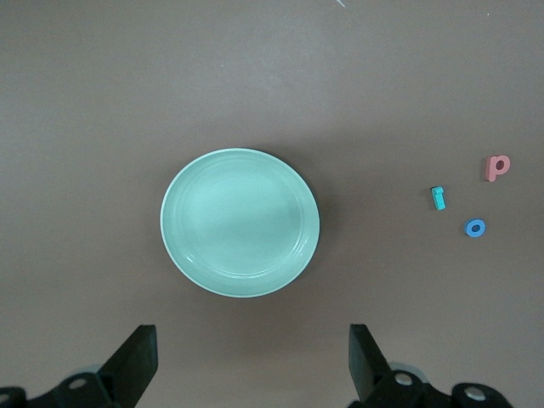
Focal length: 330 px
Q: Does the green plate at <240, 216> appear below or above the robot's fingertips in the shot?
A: In the shot, the green plate at <240, 216> is above the robot's fingertips.
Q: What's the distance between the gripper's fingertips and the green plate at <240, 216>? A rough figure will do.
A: 27 centimeters from the fingertips.
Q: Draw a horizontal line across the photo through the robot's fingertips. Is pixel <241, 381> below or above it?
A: In the photo, pixel <241, 381> is below the robot's fingertips.
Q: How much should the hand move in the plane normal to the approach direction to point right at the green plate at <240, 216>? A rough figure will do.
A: The gripper should go 3 centimeters left and 3 centimeters up.
